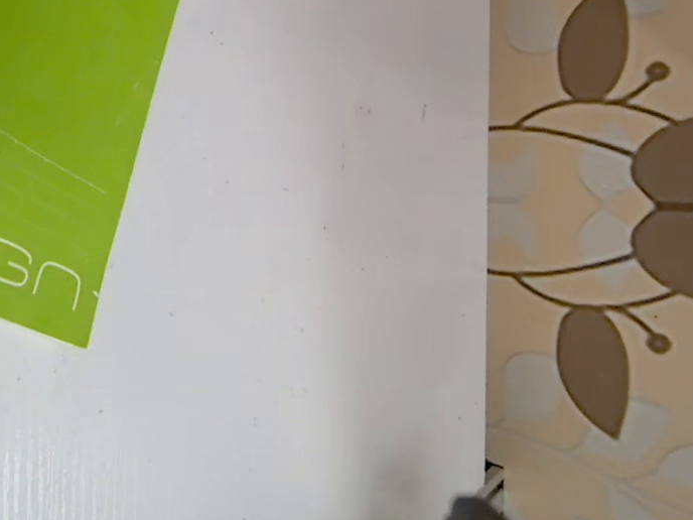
Question: Check whether the distance from the camera to the spot at pixel (148, 319) is below 10 cm.
Answer: No.

Question: Determine whether the spot at pixel (55, 73) or the spot at pixel (576, 364) is closer to the camera. Reply in plain English.
Answer: Closer: the spot at pixel (55, 73)

Question: Which object lies further away from the lens, the spot at pixel (259, 122) or the spot at pixel (426, 301)? Reply in plain English.
Answer: The spot at pixel (426, 301) is the more distant one.

Question: How far away does the spot at pixel (678, 309) sit from the point where this was shot? Reply in plain English.
Answer: 74.5 cm, roughly.

Question: Please tell me the depth of the spot at pixel (348, 456) as seen from the camera. Reply in plain English.
Answer: Its depth is about 47.3 cm.

